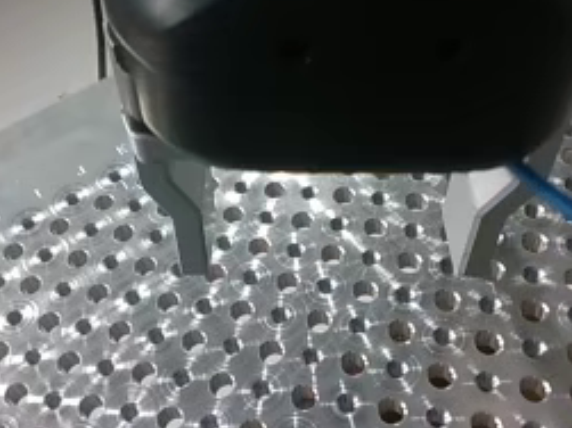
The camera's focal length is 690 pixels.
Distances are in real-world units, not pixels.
Euclidean distance the spot at pixel (x=279, y=272) to the spot at pixel (x=235, y=265)	0.7 inches
the spot at pixel (x=525, y=394) z distance from camera	8.7 inches
dist the spot at pixel (x=438, y=358) to the spot at pixel (x=153, y=242)	4.6 inches
lens-to-spot at pixel (x=153, y=242) distance	10.8 inches
